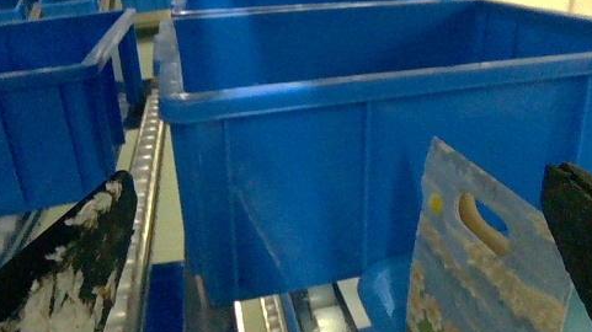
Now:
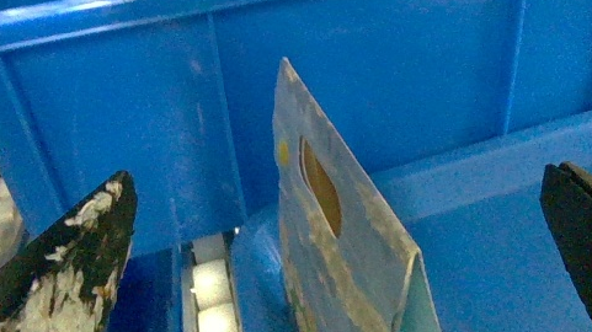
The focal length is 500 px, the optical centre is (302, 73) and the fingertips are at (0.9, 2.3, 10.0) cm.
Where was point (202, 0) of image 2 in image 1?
[367, 92]
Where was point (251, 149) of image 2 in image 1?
[376, 212]
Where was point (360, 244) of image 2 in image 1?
[530, 254]
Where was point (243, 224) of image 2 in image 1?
[363, 272]
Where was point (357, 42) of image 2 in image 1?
[462, 133]
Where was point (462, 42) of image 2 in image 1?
[537, 139]
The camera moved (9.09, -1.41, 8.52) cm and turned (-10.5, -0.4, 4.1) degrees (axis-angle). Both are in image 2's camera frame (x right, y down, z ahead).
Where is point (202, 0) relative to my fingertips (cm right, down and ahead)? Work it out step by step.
Same point in image 1: (367, 92)
Lens distortion: small
Without the rotation = (367, 92) rotated by (10.5, 0.4, -4.1) degrees = (369, -5)
Disparity in x = 369 − 202 = 167 px
Pixels from centre = 369 − 302 = 67 px
Depth = (focal length × move right − pixels from centre × move ahead) / disparity = (500 × 9.09 − 67 × 8.52) / 167 = (4545 − 570.84) / 167 = 3974.16 / 167 = 23.8 cm
Right of the camera = (x − centre x) × depth / focal length = (202 − 302) × 23.8 / 500 = -4.8 cm
Down from the camera = (y − centre y) × depth / focal length = (0 − 73) × 23.8 / 500 = -3.5 cm
From the fingertips = (right, down, depth) − fingertips = (-4.8, -3.5, 23.8) − (0.9, 2.3, 10.0) = (-5.7, -5.8, 13.8) cm
If I closed now, would that point be between the fingertips? no
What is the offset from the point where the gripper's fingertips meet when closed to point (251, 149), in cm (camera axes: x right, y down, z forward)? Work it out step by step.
Same point in image 1: (376, 212)
Lens distortion: small
Without the rotation = (376, 212) rotated by (10.5, 0.4, -4.1) degrees = (383, 112)
Disparity in x = 383 − 251 = 132 px
Pixels from centre = 383 − 302 = 81 px
Depth = (focal length × move right − pixels from centre × move ahead) / disparity = (500 × 9.09 − 81 × 8.52) / 132 = (4545 − 690.12) / 132 = 3854.88 / 132 = 29.2 cm
Right of the camera = (x − centre x) × depth / focal length = (251 − 302) × 29.2 / 500 = -3.0 cm
Down from the camera = (y − centre y) × depth / focal length = (149 − 73) × 29.2 / 500 = 4.4 cm
From the fingertips = (right, down, depth) − fingertips = (-3.0, 4.4, 29.2) − (0.9, 2.3, 10.0) = (-3.9, 2.1, 19.2) cm
If I closed now, would that point be between the fingertips? no
